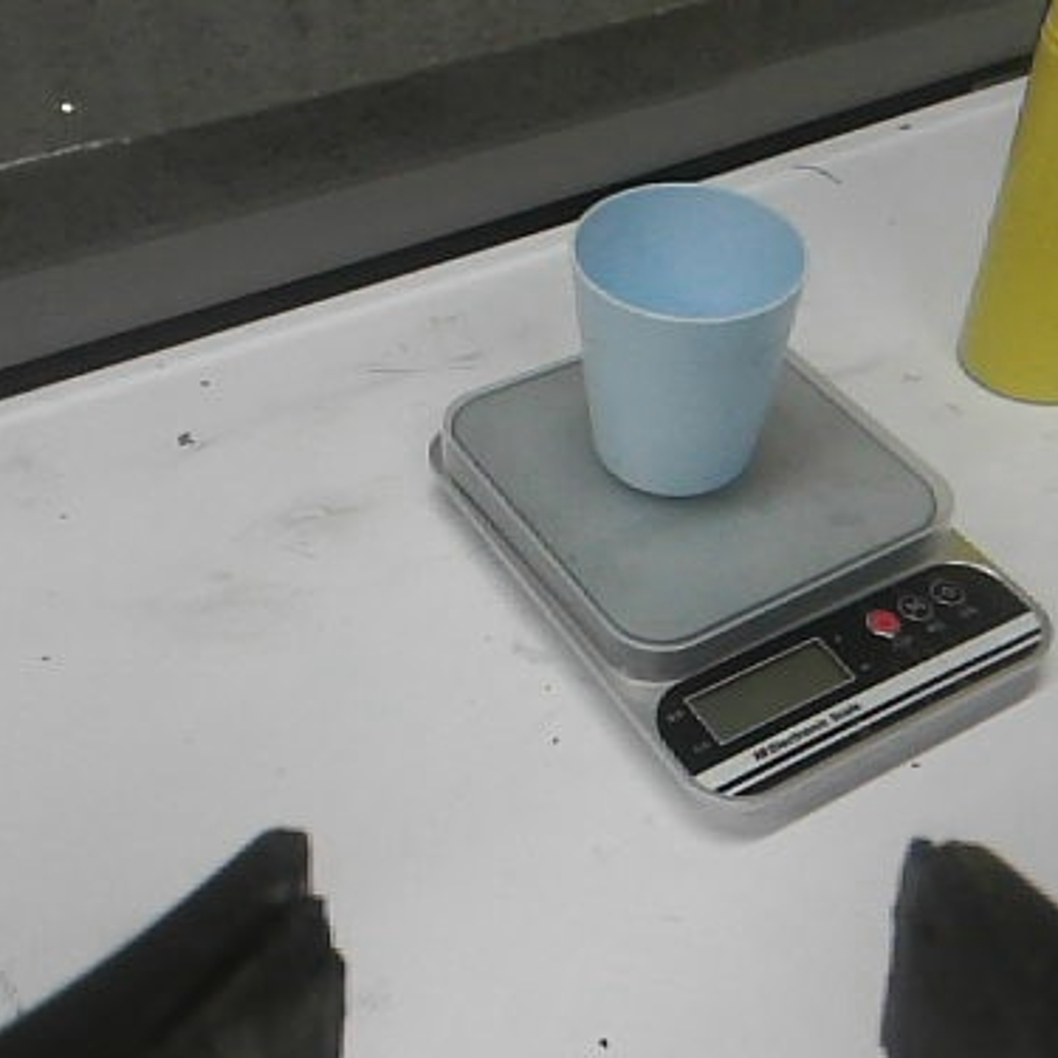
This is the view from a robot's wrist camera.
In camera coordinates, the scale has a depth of 18.0 in.
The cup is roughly 2.5 in across.
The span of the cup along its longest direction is 4.0 in.
